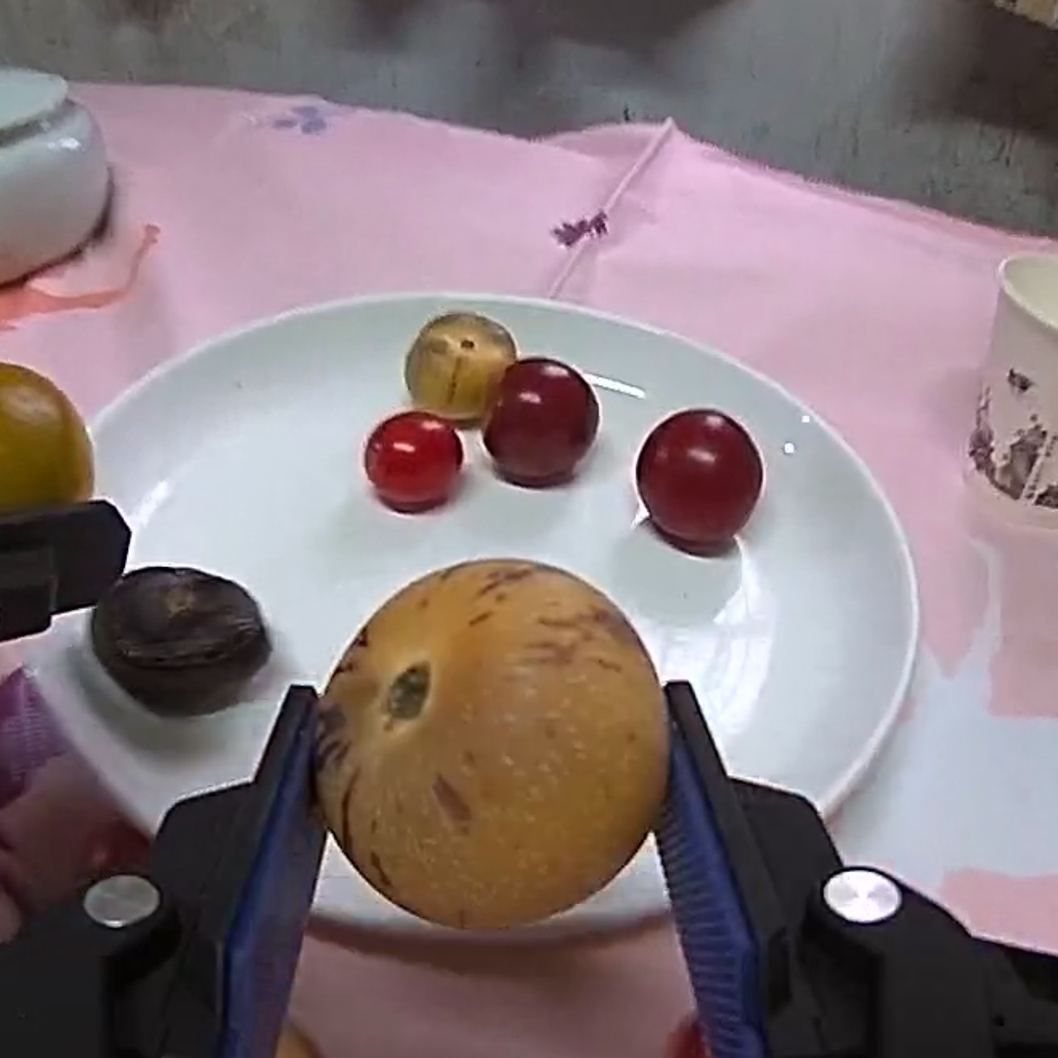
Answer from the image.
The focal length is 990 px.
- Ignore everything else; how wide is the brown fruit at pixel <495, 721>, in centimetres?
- About 3.7 cm
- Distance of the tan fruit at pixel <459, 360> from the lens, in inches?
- About 13.4 in
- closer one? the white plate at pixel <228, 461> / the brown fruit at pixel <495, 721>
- The brown fruit
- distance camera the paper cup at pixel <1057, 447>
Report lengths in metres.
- About 0.305 m
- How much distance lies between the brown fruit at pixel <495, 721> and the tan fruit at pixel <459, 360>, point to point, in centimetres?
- About 25.4 cm
